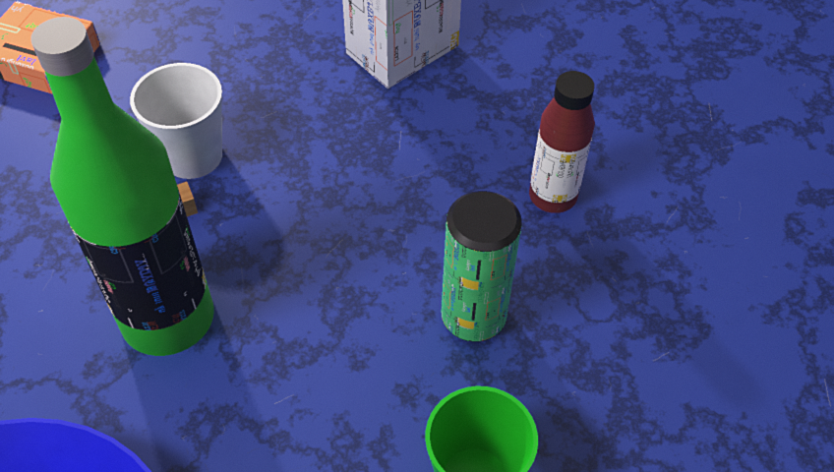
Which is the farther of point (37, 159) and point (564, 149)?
point (37, 159)

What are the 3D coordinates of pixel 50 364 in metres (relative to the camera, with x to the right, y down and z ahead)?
(-0.287, 0.100, 0.756)

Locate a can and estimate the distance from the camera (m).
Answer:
(479,264), 0.677 m

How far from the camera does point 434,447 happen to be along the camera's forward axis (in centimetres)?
65.9

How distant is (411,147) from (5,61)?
0.392 meters

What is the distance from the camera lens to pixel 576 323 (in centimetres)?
78.2

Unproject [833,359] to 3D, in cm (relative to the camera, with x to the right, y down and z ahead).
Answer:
(33.0, 9.8, 76.5)

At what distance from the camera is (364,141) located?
0.894 metres

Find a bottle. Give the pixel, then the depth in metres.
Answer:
[122,202], 0.609 metres

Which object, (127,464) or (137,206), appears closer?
(137,206)

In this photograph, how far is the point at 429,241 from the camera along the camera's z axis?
82.8 centimetres

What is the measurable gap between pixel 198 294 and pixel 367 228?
0.167 metres

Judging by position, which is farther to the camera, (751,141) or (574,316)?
(751,141)

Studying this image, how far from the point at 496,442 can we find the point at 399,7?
1.304 feet

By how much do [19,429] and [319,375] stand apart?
21.8 centimetres

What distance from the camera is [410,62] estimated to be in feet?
3.051

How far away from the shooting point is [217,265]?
31.96 inches

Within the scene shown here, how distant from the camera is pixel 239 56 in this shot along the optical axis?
3.142 ft

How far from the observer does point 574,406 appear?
73.9 centimetres
